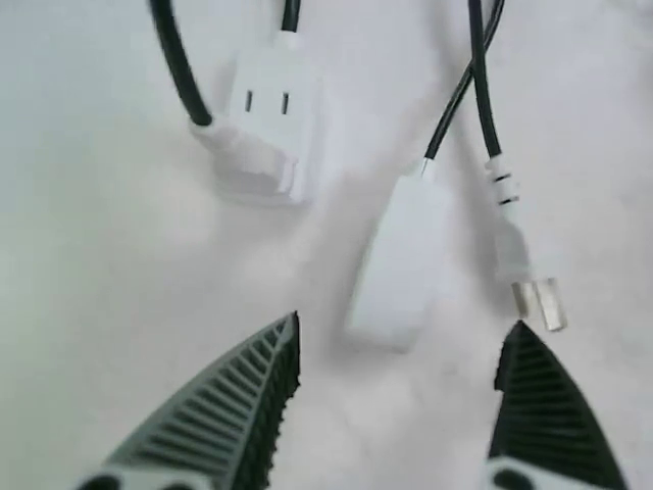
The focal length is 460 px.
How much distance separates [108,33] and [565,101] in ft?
0.544

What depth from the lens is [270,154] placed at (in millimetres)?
134

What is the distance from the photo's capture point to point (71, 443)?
0.601 feet

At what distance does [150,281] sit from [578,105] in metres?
0.160

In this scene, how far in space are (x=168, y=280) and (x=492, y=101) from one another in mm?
131

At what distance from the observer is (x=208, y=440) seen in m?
0.084

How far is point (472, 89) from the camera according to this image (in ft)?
0.500

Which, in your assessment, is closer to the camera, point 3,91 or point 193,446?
point 193,446

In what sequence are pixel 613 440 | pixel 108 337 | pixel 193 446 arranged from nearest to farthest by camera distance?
1. pixel 193 446
2. pixel 613 440
3. pixel 108 337

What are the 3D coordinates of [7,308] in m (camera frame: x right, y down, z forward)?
(-0.129, 0.026, 0.187)

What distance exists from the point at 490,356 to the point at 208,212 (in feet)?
0.363

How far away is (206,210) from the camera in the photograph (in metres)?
0.170

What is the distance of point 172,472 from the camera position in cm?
7.6

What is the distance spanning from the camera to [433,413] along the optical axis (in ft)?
0.515

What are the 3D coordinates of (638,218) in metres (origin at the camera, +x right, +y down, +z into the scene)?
(0.097, -0.008, 0.144)

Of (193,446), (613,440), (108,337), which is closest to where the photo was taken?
(193,446)

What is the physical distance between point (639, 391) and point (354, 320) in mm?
92

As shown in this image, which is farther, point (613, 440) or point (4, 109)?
point (4, 109)

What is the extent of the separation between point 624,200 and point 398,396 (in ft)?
0.316

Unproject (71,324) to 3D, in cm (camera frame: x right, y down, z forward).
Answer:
(-10.0, 3.1, 18.2)

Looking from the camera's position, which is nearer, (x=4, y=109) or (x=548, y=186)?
(x=548, y=186)

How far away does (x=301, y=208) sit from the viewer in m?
0.164

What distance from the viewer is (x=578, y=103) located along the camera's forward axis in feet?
0.482
